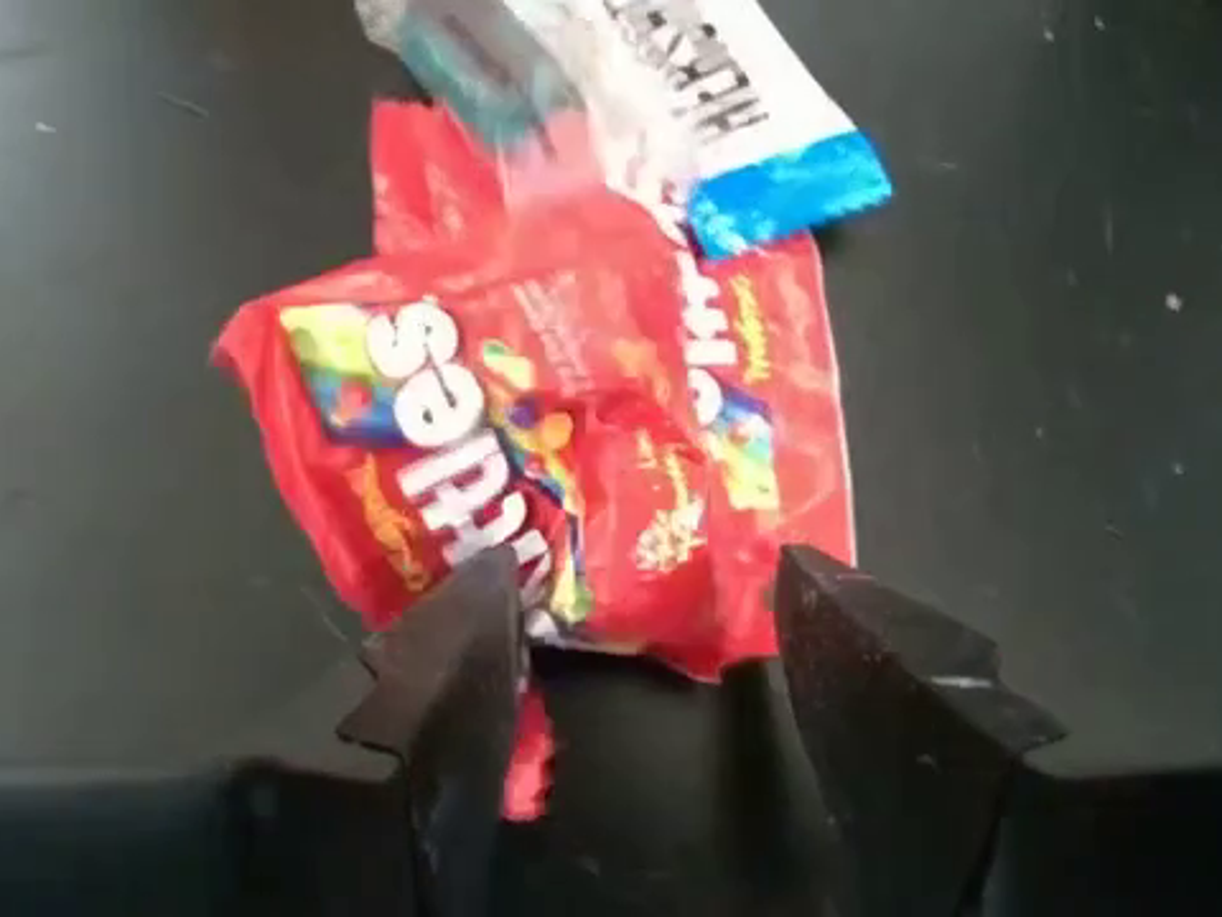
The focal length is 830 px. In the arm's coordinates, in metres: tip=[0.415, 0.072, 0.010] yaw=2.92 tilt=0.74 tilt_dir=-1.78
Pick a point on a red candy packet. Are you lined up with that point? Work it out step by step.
Red candy packet: at (512, 436)
Going straight down, the gripper lands at: (640, 594)
Error right in the picture: about -0.017 m
Error up in the picture: about 0.020 m
Picture right, in the arm's axes = (cos(yaw), sin(yaw)) = (cos(2.92), sin(2.92)) = (-0.976, 0.220)
Picture up, in the arm's axes = (-sin(yaw), cos(yaw)) = (-0.220, -0.976)
Move = error right * picture right + error up * picture up = -0.017 * (-0.976, 0.220) + 0.020 * (-0.220, -0.976) = (0.012, -0.023) m
Target = tip + move = (0.415, 0.072) + (0.012, -0.023) = (0.427, 0.049) m
Length of the move = sqrt(0.012^2 + (-0.023)^2) = 0.026 m
Lined up (within 0.02 m)? 0.026 >= 0.02, so no
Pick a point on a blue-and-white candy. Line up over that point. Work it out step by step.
Blue-and-white candy: at (693, 103)
Going straight down, the gripper lands at: (640, 594)
Error right in the picture: about 0.011 m
Error up in the picture: about 0.082 m
Picture right, in the arm's axes = (cos(yaw), sin(yaw)) = (cos(2.92), sin(2.92)) = (-0.976, 0.220)
Picture up, in the arm's axes = (-sin(yaw), cos(yaw)) = (-0.220, -0.976)
Move = error right * picture right + error up * picture up = 0.011 * (-0.976, 0.220) + 0.082 * (-0.220, -0.976) = (-0.029, -0.078) m
Target = tip + move = (0.415, 0.072) + (-0.029, -0.078) = (0.386, -0.006) m
Length of the move = sqrt((-0.029)^2 + (-0.078)^2) = 0.083 m
Lined up before the move (within 0.02 m)? 0.083 >= 0.02, so no
